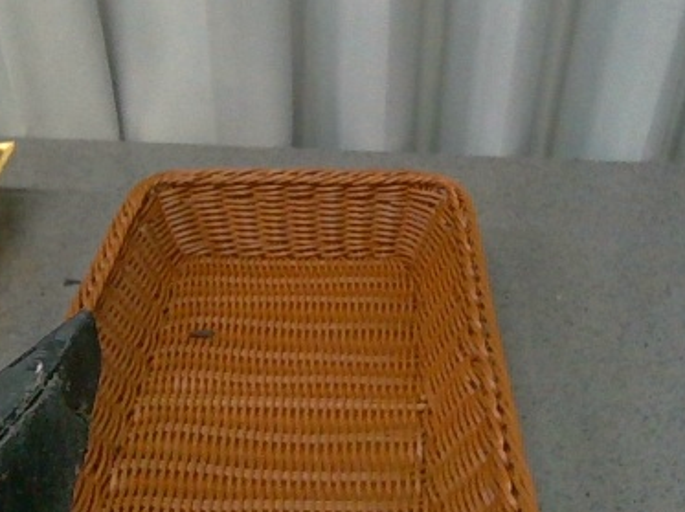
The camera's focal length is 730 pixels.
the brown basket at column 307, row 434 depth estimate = 411 mm
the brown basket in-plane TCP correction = Left: 19 mm, down: 266 mm
